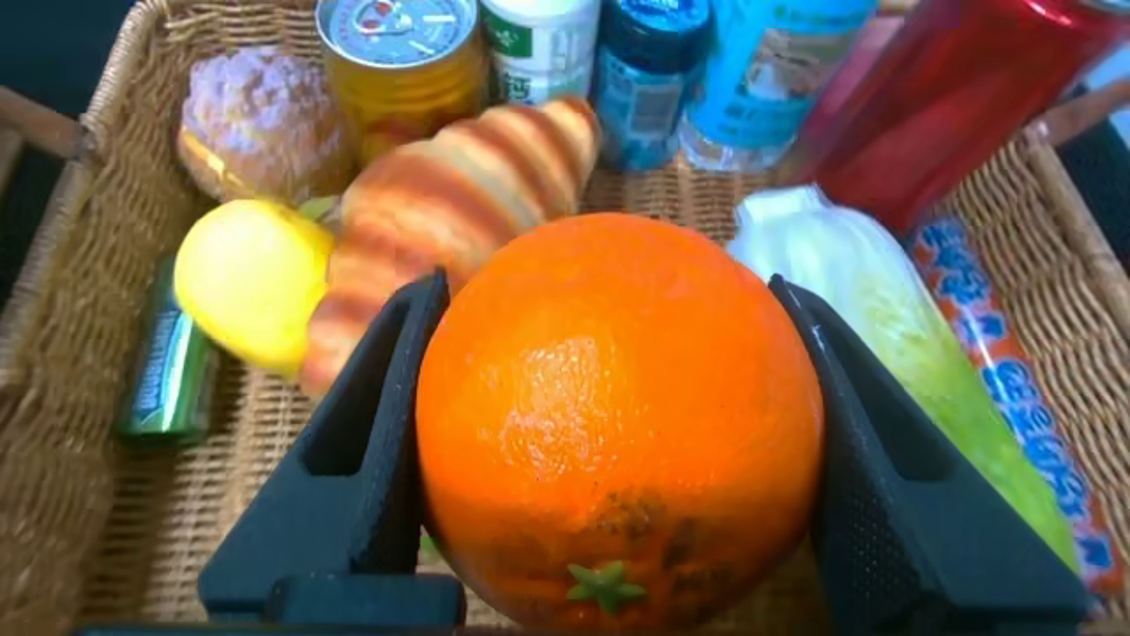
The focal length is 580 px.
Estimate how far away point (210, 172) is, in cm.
25.1
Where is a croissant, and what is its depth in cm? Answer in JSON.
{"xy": [465, 188], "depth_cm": 18.2}
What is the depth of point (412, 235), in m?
0.18
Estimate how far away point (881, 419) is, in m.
0.10
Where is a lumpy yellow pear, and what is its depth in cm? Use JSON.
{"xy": [253, 257], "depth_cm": 20.5}
